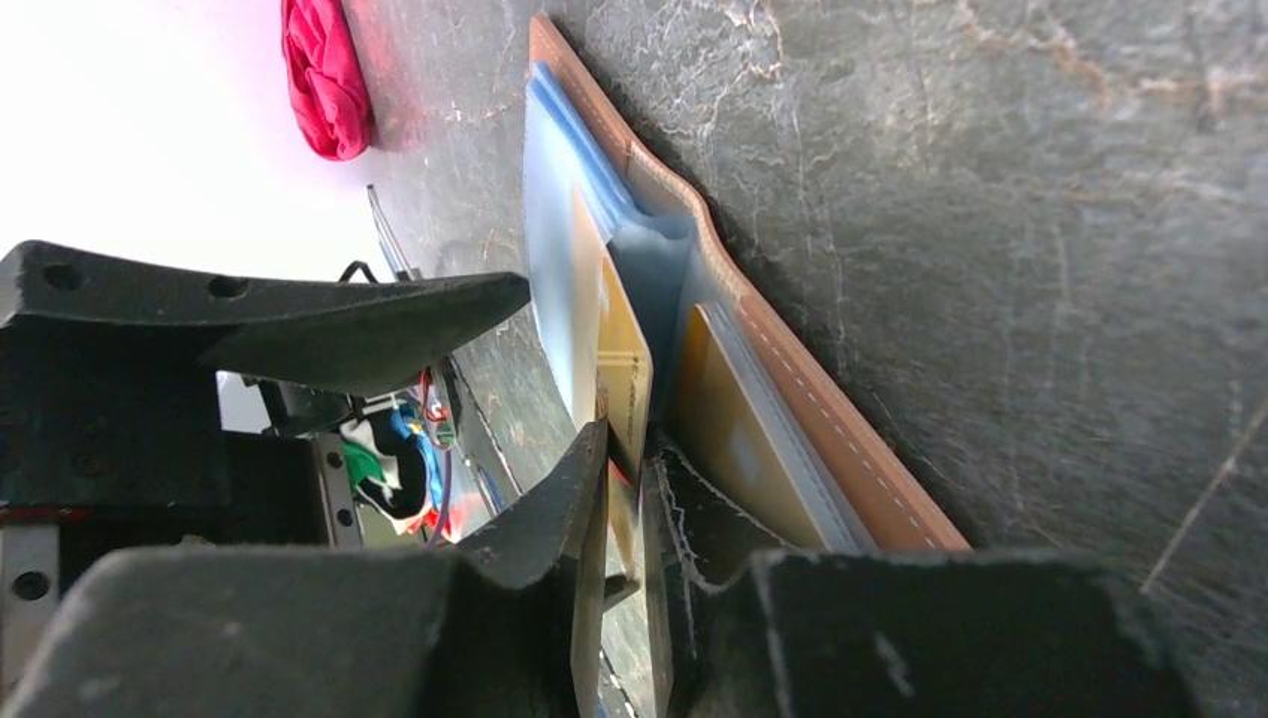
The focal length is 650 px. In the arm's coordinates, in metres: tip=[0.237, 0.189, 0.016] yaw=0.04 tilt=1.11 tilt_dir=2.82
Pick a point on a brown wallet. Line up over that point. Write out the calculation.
Brown wallet: at (905, 519)
Where the gripper would land: (668, 419)
Gap right in the image ≈ 0.068 m
Gap up in the image ≈ 0.030 m (measured parallel to the ground, though from here the point appears below the landing spot)
Image right, in the arm's axes = (cos(yaw), sin(yaw)) = (cos(0.04), sin(0.04)) = (0.999, 0.040)
Image up, in the arm's axes = (-sin(yaw), cos(yaw)) = (-0.040, 0.999)
Move = gap right × image right + gap up × image up = 0.068 × (0.999, 0.040) + 0.030 × (-0.040, 0.999) = (0.067, 0.033) m
Target = tip + move = (0.237, 0.189) + (0.067, 0.033) = (0.304, 0.222) m
Distance to move = √(0.067² + 0.033²) = 0.075 m
Lined up already (within 0.02 m)? 0.075 ≥ 0.02, so no
